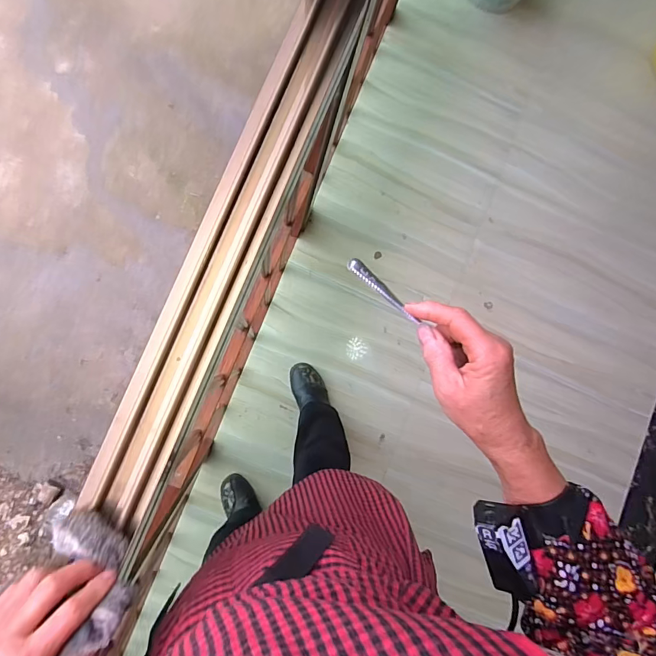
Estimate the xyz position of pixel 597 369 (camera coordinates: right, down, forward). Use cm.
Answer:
(96.4, 14.9, 154.4)

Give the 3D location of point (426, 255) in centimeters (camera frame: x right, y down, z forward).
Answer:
(31.8, -23.8, 138.5)

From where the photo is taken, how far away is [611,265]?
1.534 m

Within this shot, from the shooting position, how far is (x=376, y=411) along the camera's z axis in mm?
1338

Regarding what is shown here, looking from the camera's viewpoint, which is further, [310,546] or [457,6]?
[457,6]

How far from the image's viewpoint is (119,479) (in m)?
0.403

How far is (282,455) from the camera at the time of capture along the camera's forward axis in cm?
125.6

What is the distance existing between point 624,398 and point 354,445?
0.969 metres

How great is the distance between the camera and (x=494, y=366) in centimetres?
32.4

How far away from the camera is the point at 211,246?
430 mm

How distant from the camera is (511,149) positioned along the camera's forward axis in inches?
56.71

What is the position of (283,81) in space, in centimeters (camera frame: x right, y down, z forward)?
(-4.9, -26.7, 45.6)

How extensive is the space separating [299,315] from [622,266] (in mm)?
1167

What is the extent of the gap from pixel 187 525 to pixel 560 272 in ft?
4.870

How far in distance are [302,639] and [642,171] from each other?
183.0 centimetres

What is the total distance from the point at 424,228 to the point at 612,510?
1.155 metres

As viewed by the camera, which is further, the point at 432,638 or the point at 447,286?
the point at 447,286

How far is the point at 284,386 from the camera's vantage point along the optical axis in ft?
4.233

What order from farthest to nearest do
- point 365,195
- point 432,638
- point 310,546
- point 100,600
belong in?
point 365,195 > point 310,546 > point 100,600 > point 432,638

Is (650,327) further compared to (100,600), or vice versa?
(650,327)

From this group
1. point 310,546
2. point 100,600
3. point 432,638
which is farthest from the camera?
point 310,546

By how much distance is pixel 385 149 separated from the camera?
1386mm

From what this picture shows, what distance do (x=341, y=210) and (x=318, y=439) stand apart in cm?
77.5
